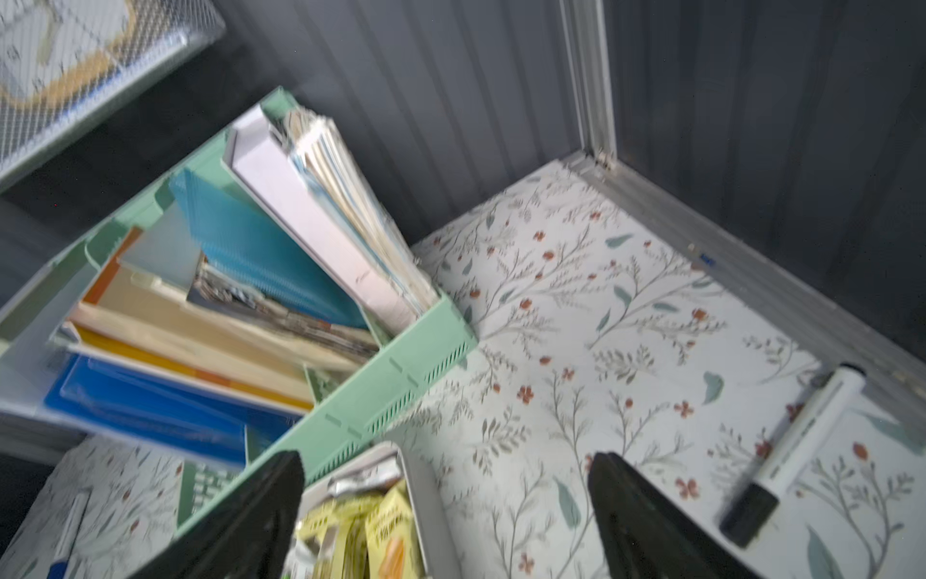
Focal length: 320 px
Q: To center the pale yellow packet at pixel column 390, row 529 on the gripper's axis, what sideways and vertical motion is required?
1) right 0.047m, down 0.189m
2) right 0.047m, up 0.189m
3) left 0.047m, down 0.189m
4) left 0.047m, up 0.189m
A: 3)
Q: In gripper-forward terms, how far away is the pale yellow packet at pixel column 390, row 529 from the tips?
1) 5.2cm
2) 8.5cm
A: 2)
